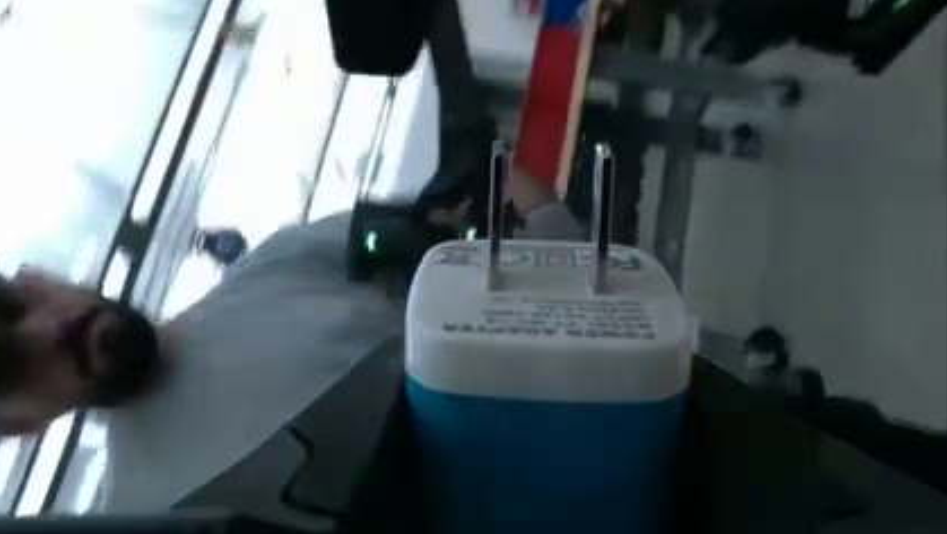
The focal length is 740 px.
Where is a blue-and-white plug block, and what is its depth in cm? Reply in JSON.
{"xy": [543, 397], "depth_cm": 7.8}
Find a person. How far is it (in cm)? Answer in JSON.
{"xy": [10, 351], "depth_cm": 67.8}
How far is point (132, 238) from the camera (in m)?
2.614
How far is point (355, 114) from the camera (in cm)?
364.6
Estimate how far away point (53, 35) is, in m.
2.762
